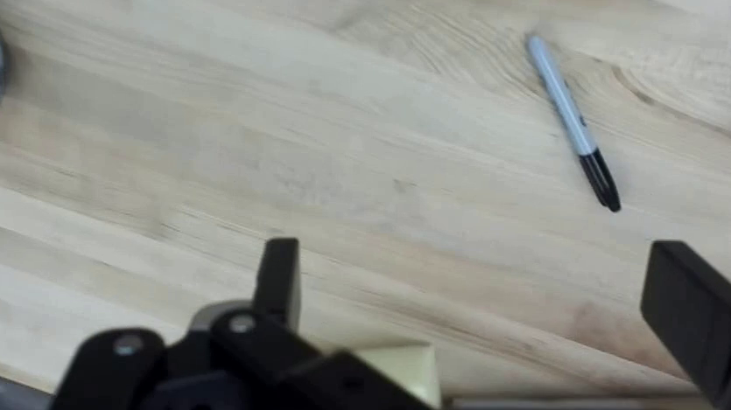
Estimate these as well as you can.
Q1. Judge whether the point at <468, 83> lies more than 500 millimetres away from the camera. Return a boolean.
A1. false

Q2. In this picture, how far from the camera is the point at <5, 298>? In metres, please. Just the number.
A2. 0.587

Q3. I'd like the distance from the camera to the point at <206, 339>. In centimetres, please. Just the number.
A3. 11.6

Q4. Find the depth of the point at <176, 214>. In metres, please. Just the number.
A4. 0.504

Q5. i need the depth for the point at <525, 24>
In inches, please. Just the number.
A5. 15.4

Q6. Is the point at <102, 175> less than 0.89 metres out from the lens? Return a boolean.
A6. true

